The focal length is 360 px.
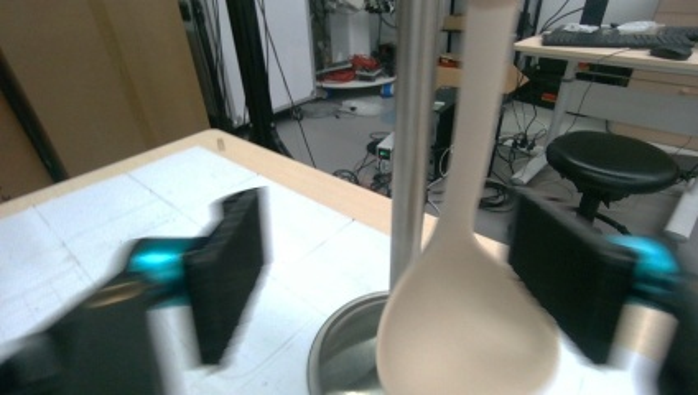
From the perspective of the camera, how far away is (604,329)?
0.218 ft

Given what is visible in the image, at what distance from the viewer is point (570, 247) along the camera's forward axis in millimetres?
72

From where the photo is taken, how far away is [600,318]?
0.216 feet

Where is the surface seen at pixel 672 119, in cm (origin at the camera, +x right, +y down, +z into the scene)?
(134.5, -32.3, 147.7)

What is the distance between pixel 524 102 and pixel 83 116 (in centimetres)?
275.7

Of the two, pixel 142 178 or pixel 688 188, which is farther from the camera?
pixel 688 188

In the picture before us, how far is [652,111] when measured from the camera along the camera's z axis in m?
1.53

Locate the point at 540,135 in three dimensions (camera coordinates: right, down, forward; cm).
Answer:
(111.3, -35.5, 206.2)

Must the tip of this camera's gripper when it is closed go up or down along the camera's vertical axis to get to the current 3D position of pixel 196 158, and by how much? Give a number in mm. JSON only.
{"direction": "up", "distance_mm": 74}

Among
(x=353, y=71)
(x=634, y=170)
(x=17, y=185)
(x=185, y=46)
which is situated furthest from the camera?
(x=353, y=71)

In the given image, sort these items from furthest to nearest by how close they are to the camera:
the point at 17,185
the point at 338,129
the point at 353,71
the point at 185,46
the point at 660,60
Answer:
the point at 353,71, the point at 338,129, the point at 185,46, the point at 17,185, the point at 660,60

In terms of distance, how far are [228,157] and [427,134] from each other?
0.54 metres

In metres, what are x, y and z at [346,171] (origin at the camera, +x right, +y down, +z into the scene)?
(-0.011, -0.133, 1.912)

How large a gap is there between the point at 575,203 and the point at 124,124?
2075mm

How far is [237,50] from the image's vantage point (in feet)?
4.52

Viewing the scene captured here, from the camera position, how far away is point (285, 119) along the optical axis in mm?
2645

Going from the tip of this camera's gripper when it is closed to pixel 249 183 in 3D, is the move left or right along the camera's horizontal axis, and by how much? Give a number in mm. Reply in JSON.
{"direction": "left", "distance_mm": 160}

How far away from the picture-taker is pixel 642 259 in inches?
2.44

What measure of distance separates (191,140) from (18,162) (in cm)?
118.2

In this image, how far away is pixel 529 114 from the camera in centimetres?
247.7

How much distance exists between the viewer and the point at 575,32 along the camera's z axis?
54.32 inches

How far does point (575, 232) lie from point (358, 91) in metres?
3.19

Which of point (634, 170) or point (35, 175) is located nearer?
point (634, 170)

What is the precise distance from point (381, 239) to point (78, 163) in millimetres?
1694

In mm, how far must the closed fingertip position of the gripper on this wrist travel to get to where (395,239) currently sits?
102

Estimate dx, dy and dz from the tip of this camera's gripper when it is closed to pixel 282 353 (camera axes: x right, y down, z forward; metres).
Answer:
(-0.065, 0.125, 0.188)

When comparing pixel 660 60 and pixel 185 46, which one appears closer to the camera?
pixel 660 60
